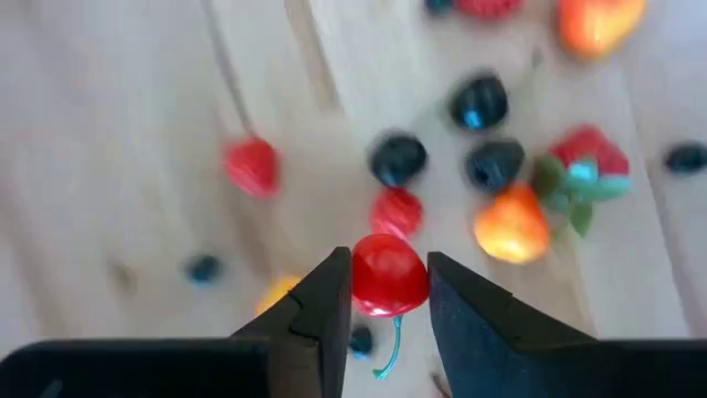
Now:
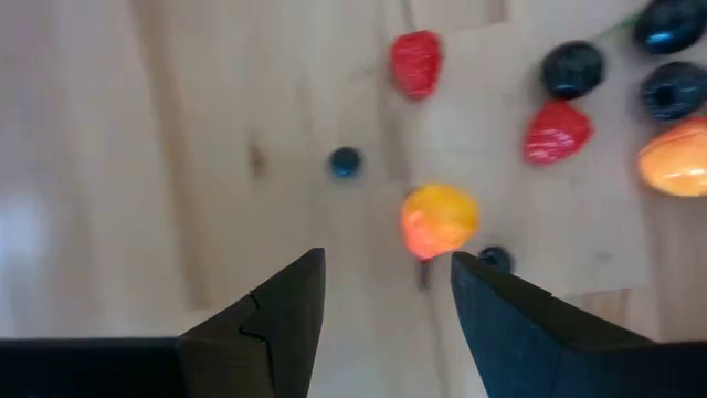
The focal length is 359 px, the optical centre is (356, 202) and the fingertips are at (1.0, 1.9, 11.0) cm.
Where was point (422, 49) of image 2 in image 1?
[252, 156]
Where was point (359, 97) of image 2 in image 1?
[210, 201]
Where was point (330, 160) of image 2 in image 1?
[191, 268]
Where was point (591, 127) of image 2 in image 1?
[422, 210]
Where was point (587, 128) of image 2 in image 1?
[418, 212]
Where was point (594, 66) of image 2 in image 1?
[413, 158]
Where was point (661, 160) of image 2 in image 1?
[488, 234]
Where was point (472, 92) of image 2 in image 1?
[317, 182]
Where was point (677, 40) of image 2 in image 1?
[488, 119]
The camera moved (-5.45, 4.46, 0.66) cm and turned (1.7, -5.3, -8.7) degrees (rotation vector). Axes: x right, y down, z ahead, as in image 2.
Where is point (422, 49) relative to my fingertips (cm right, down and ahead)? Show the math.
Same point in image 1: (252, 156)
Lens distortion: small
Without the rotation = (252, 156) rotated by (-1.7, 5.3, 8.7) degrees = (294, 155)
Parallax in x = 294 − 422 = -128 px
Pixels from centre = 294 − 356 = -62 px
Depth = (focal length × move right − pixels from centre × move ahead) ÷ parallax = (359 × (-5.45) − (-62) × 0.66) ÷ (-128) = (-1956.55 − (-40.92)) ÷ (-128) = -1915.63 ÷ (-128) = 15.0 cm
Right of the camera = (x − centre x) × depth ÷ focal length = (422 − 356) × 15.0 ÷ 359 = 2.8 cm
Down from the camera = (y − centre y) × depth ÷ focal length = (49 − 202) × 15.0 ÷ 359 = -6.4 cm
From the fingertips = (right, down, depth) − fingertips = (2.8, -6.4, 15.0) − (1.0, 1.9, 11.0) = (1.8, -8.3, 4.0) cm
Between the fingers? no
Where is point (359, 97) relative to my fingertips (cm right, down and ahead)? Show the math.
Same point in image 1: (210, 201)
Lens distortion: small
Without the rotation = (210, 201) rotated by (-1.7, 5.3, 8.7) degrees = (248, 193)
Parallax in x = 248 − 359 = -111 px
Pixels from centre = 248 − 356 = -108 px
Depth = (focal length × move right − pixels from centre × move ahead) ÷ parallax = (359 × (-5.45) − (-108) × 0.66) ÷ (-111) = (-1956.55 − (-71.28)) ÷ (-111) = -1885.27 ÷ (-111) = 17.0 cm
Right of the camera = (x − centre x) × depth ÷ focal length = (359 − 356) × 17.0 ÷ 359 = 0.1 cm
Down from the camera = (y − centre y) × depth ÷ focal length = (97 − 202) × 17.0 ÷ 359 = -5.0 cm
From the fingertips = (right, down, depth) − fingertips = (0.1, -5.0, 17.0) − (1.0, 1.9, 11.0) = (-0.9, -6.9, 6.0) cm
Between the fingers? no
